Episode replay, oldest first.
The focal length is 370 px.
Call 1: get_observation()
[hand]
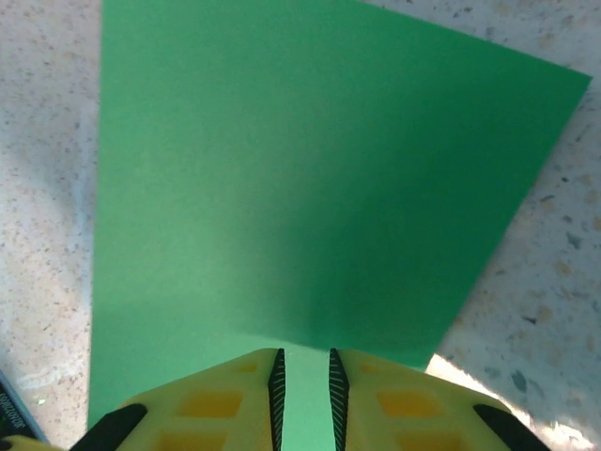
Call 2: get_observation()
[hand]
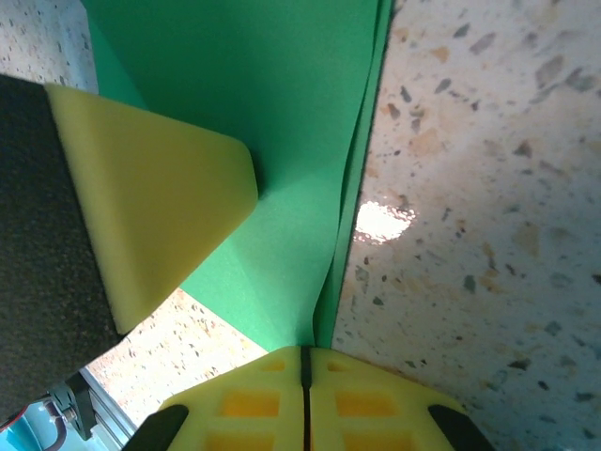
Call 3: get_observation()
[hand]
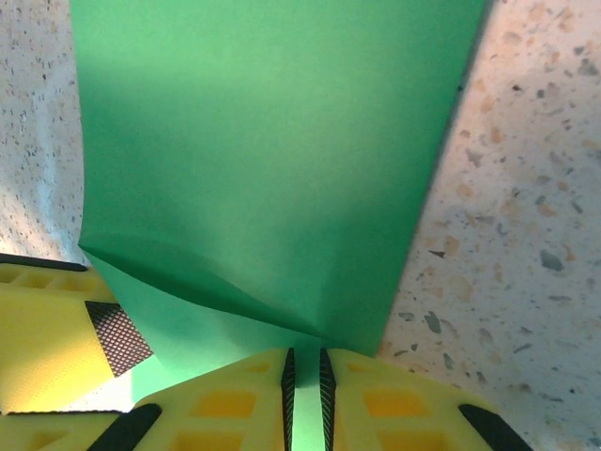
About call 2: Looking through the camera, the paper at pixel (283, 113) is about 7.2 centimetres away.
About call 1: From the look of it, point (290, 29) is 10.2 centimetres from the camera.
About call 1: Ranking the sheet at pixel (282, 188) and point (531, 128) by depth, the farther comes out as the sheet at pixel (282, 188).
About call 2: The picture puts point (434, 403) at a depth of 6.2 centimetres.
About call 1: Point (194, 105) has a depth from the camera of 11.9 centimetres.
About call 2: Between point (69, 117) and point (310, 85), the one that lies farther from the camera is point (310, 85).
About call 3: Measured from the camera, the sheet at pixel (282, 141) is 8.9 centimetres away.
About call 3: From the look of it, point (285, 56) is 8.3 centimetres from the camera.
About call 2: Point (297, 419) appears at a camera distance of 5.8 centimetres.
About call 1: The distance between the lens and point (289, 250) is 11.4 centimetres.
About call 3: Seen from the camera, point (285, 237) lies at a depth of 9.5 centimetres.
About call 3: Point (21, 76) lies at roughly 15.4 centimetres from the camera.
